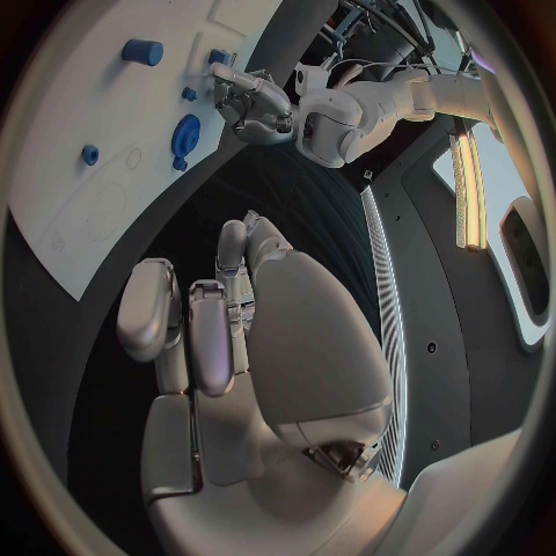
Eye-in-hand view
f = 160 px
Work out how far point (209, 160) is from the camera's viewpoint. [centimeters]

Roughly 34.5 centimeters.

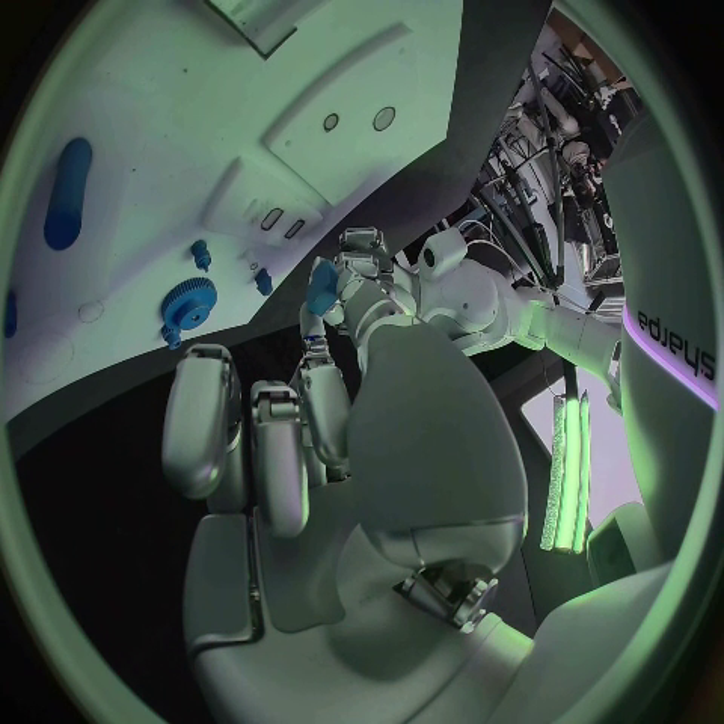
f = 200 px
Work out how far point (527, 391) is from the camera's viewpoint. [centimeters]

Roughly 200.5 centimeters.

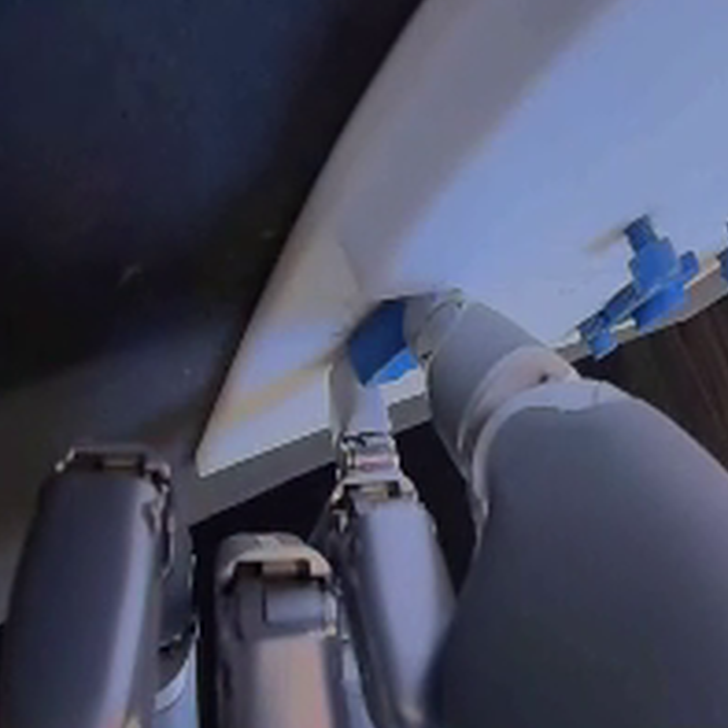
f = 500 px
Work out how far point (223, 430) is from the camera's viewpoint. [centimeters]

Roughly 15.6 centimeters.

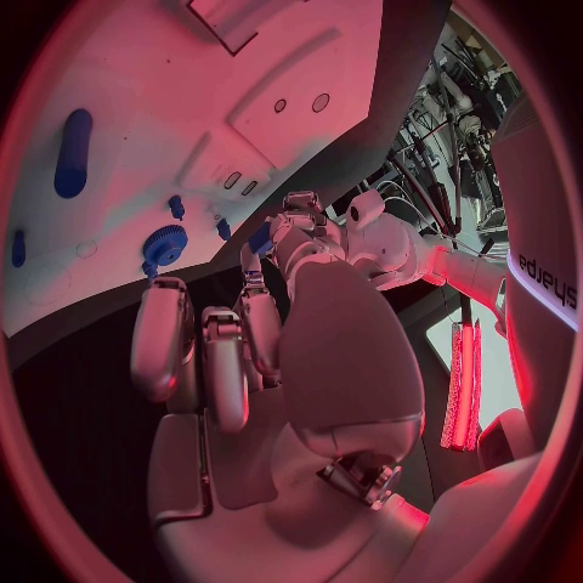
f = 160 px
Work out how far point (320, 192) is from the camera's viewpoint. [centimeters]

Roughly 40.8 centimeters.

